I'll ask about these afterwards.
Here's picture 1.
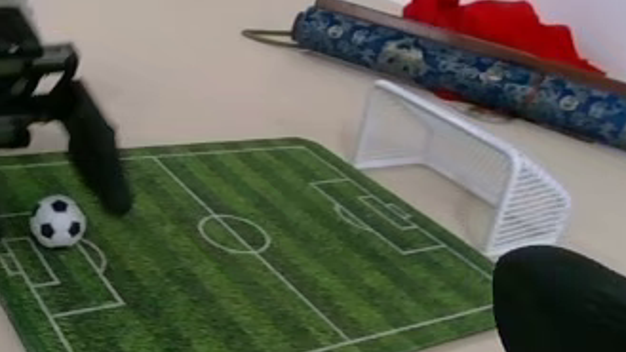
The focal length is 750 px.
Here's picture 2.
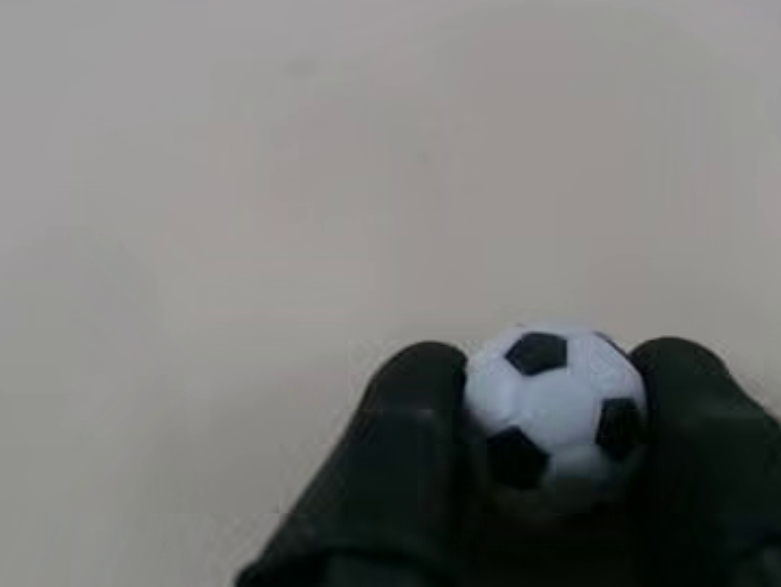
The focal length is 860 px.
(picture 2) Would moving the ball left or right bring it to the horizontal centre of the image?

left

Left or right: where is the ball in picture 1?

left

